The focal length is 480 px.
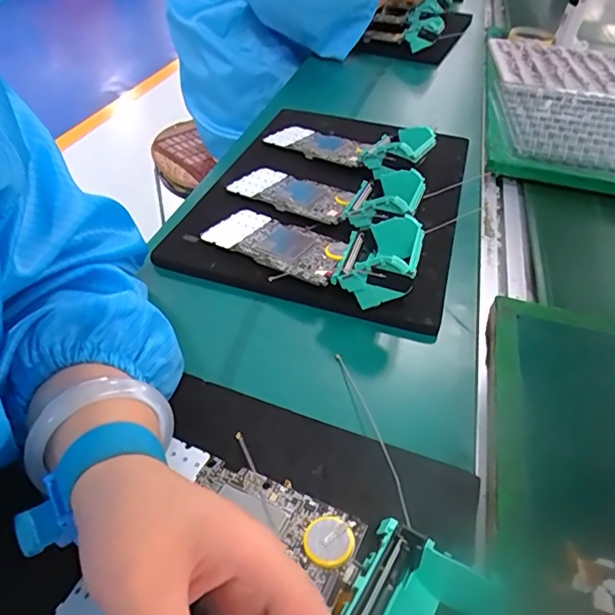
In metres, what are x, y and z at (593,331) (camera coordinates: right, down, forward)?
(0.215, 0.018, 0.364)

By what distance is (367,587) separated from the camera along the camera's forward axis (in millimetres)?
211

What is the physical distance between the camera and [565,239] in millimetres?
599

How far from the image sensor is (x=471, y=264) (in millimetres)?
467

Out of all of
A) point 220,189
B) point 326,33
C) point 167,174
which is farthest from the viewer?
point 167,174

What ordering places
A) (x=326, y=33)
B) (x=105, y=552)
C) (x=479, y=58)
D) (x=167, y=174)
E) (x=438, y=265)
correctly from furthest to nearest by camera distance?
(x=167, y=174) → (x=479, y=58) → (x=326, y=33) → (x=438, y=265) → (x=105, y=552)

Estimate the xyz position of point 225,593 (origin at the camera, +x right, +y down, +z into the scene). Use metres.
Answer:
(-0.028, 0.098, 0.166)

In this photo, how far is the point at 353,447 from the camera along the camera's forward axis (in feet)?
0.964

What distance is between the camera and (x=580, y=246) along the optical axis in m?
0.601

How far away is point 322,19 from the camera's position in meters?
0.826

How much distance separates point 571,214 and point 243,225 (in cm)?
39.3

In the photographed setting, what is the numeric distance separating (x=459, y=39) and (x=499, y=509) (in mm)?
1130

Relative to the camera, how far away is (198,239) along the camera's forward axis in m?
0.434

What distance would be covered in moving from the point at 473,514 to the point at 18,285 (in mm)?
280

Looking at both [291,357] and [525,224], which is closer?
[291,357]

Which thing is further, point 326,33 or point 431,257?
point 326,33

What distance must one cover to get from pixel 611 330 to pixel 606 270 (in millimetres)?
289

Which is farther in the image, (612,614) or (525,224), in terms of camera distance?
(525,224)

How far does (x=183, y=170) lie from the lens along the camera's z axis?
3.452 feet

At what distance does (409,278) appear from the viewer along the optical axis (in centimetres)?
34.9

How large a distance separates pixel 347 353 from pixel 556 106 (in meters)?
0.588

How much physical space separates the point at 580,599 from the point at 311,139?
521 mm

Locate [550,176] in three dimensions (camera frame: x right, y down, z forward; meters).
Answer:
(0.288, -0.155, 0.572)
